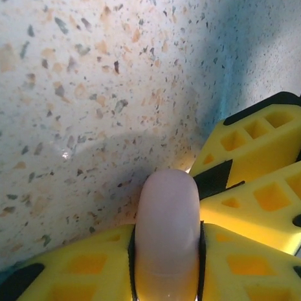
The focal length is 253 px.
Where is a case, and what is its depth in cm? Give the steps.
Pixel: (167, 197)
Opposite edges: (135, 235), (199, 235)
Size in the image = 199 - 135 = 64 px
Physical size ~ 1.9 cm
Distance = focal length * physical size / size in the image = 253 * 1.9 / 64 = 7.5 cm
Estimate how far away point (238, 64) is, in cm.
16.0
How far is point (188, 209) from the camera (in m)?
0.075
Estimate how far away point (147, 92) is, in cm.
9.0
